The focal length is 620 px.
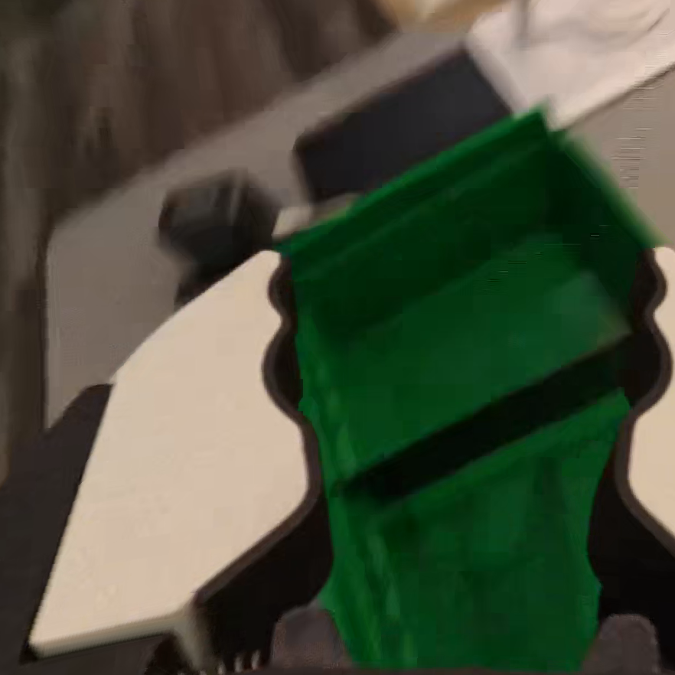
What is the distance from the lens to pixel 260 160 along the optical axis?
0.591 m

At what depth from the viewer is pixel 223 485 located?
0.080m

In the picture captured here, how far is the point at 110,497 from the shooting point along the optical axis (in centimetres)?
8.1

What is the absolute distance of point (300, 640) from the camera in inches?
2.46

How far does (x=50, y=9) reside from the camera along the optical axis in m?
2.785

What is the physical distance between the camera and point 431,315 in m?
0.432

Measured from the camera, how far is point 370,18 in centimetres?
177.1

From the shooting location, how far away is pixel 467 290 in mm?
424

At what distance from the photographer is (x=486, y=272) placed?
1.386ft
